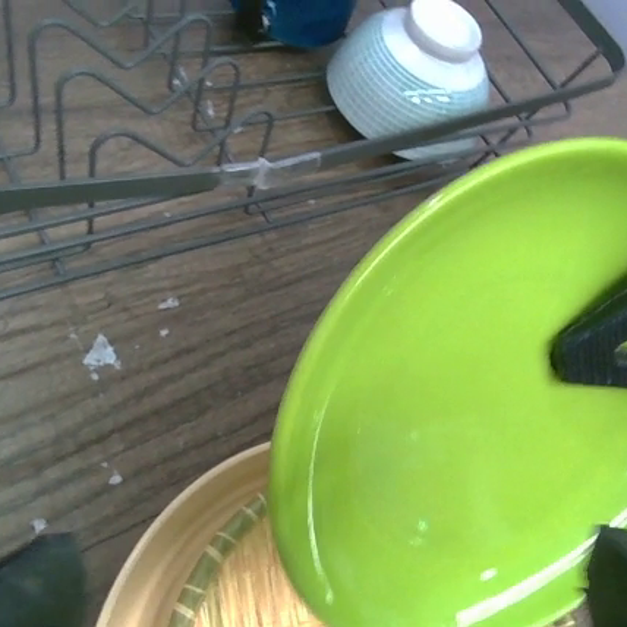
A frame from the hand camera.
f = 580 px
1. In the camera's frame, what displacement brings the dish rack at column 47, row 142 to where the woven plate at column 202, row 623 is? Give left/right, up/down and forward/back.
right by 4.0in, down by 8.3in, back by 3.5in
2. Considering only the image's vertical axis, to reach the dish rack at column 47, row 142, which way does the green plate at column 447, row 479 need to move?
up
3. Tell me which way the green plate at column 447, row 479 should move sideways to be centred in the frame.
left
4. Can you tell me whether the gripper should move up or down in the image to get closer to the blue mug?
up
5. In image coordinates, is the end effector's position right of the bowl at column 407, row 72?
nope
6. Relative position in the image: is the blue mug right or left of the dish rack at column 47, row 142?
right
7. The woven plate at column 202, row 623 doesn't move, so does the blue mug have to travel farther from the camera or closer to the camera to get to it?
closer
